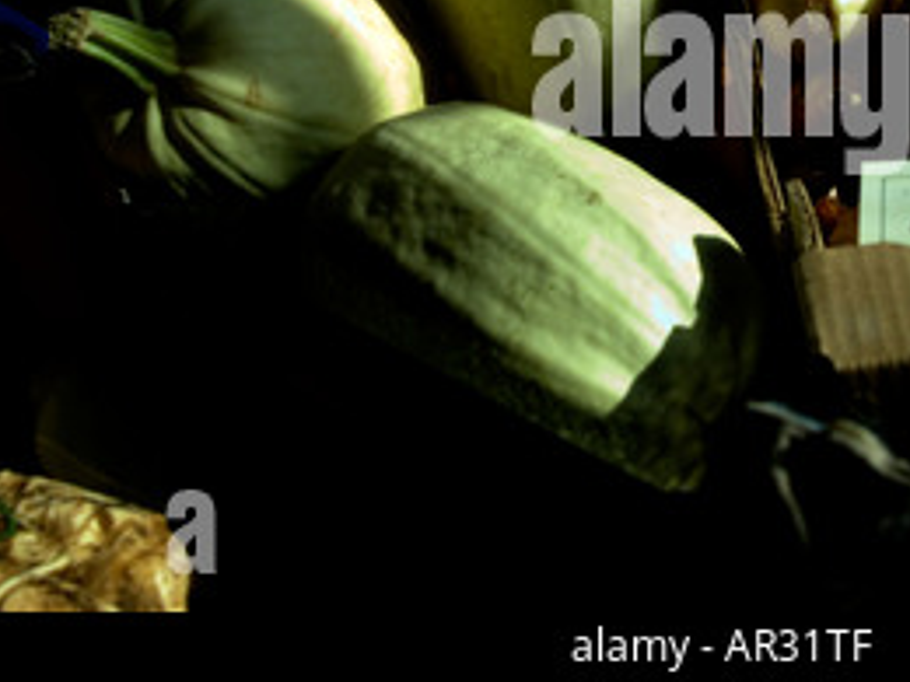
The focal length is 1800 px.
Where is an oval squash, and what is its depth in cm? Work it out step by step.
Pixel: (540, 281)
Edge pixels: (334, 169), (740, 389)
Size in pixels = √((740 − 334)² + (389 − 169)²) = 462 px
Actual size ≈ 18.9 cm
Distance = focal length × actual size ÷ size in pixels = 1800 × 18.9 ÷ 462 = 73.6 cm
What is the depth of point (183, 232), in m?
0.850
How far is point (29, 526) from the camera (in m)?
0.808
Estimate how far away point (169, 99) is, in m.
0.821
